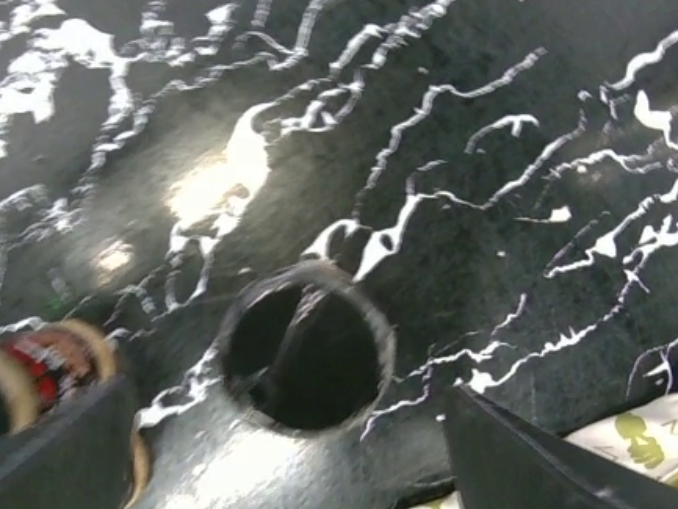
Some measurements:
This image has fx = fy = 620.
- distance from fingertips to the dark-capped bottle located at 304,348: 1.7 cm
